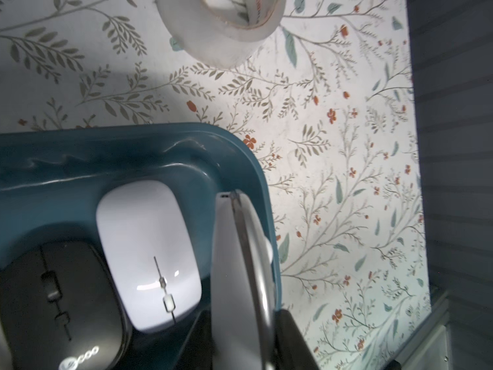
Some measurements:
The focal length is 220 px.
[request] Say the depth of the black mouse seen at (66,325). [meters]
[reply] 0.133 m
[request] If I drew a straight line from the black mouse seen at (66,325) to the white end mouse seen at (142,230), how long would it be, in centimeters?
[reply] 6.6 cm
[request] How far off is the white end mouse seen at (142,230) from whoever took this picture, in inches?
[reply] 6.1 in
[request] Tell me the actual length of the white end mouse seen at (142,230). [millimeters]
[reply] 107 mm
